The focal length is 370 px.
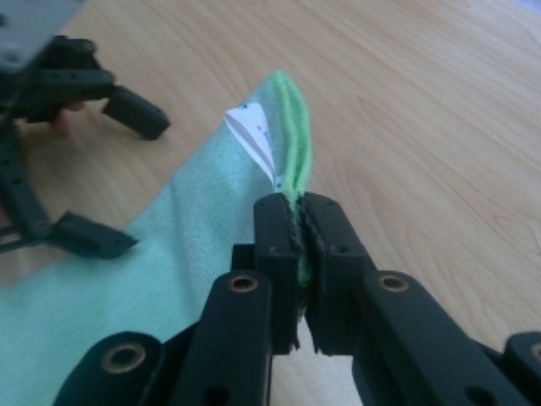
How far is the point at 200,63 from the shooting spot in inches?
11.96

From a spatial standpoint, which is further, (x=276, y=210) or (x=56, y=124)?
(x=56, y=124)

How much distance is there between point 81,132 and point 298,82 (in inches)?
6.58

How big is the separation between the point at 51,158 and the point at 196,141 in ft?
0.331

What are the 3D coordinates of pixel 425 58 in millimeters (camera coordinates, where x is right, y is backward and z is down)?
(128, -307, -120)

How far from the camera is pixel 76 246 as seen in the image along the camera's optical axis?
187 millimetres

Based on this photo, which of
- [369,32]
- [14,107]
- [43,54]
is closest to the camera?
[14,107]

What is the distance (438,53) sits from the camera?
31.0 centimetres

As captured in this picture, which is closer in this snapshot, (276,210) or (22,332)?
(276,210)

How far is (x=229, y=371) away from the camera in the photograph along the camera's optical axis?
50 millimetres

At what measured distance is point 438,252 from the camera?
212mm

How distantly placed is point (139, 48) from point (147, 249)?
19.8 cm

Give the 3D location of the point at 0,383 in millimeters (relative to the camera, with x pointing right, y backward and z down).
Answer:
(-131, -174, 88)

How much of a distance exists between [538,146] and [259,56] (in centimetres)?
21.7

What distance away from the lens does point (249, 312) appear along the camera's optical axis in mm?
61

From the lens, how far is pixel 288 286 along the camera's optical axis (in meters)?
0.076

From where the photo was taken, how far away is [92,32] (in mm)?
329

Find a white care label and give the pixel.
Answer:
[251, 141]
